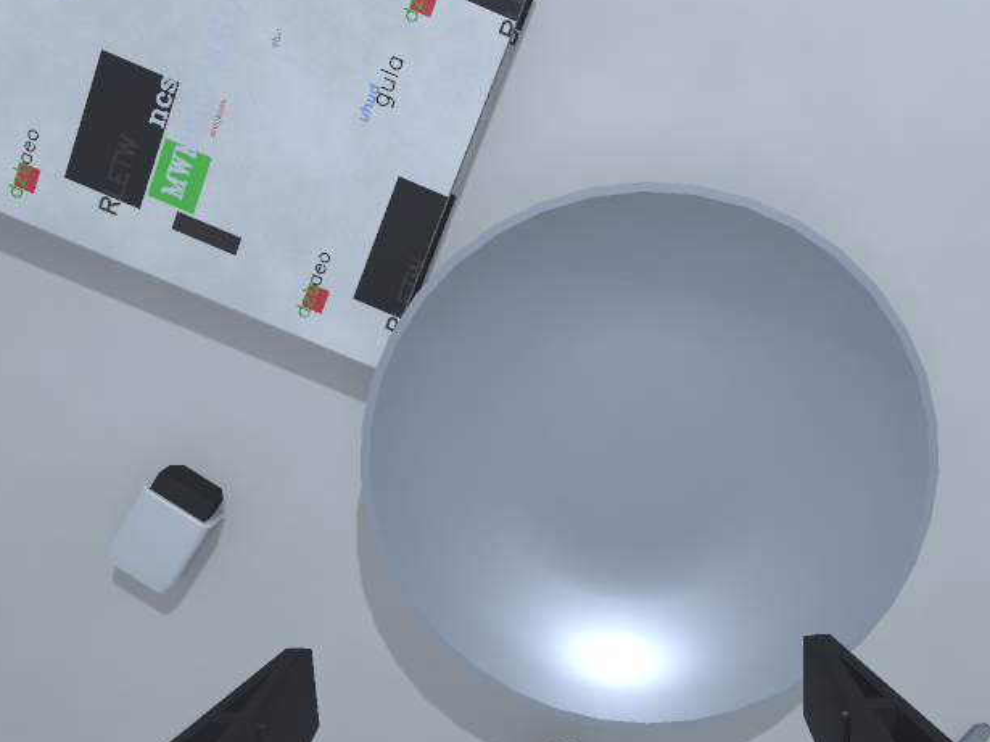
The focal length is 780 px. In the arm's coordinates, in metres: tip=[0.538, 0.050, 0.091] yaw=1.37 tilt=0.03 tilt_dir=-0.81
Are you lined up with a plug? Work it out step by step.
Plug: at (166, 527)
Spot straight below the gripper: (575, 454)
Offset right in the picture ≈ -0.153 m
Offset up in the picture ≈ -0.020 m
Picture right, in the arm's axes = (cos(yaw), sin(yaw)) = (cos(1.37), sin(1.37)) = (0.199, 0.980)
Picture up, in the arm's axes = (-sin(yaw), cos(yaw)) = (-0.980, 0.199)
Move = offset right × picture right + offset up × picture up = -0.153 × (0.199, 0.980) + (-0.020) × (-0.980, 0.199) = (-0.011, -0.154) m
Target = tip + move = (0.538, 0.050) + (-0.011, -0.154) = (0.527, -0.104) m
Length of the move = √((-0.011)² + (-0.154)²) = 0.154 m
Lined up (within 0.02 m)? 0.154 ≥ 0.02, so no
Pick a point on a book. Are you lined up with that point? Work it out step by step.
Book: at (250, 84)
Spot straight below the gripper: (575, 454)
Offset right in the picture ≈ -0.101 m
Offset up in the picture ≈ 0.137 m
Picture right, in the arm's axes = (cos(yaw), sin(yaw)) = (cos(1.37), sin(1.37)) = (0.199, 0.980)
Picture up, in the arm's axes = (-sin(yaw), cos(yaw)) = (-0.980, 0.199)
Move = offset right × picture right + offset up × picture up = -0.101 × (0.199, 0.980) + 0.137 × (-0.980, 0.199) = (-0.154, -0.072) m
Target = tip + move = (0.538, 0.050) + (-0.154, -0.072) = (0.384, -0.022) m
Length of the move = √((-0.154)² + (-0.072)²) = 0.170 m
Lined up (within 0.02 m)? 0.170 ≥ 0.02, so no
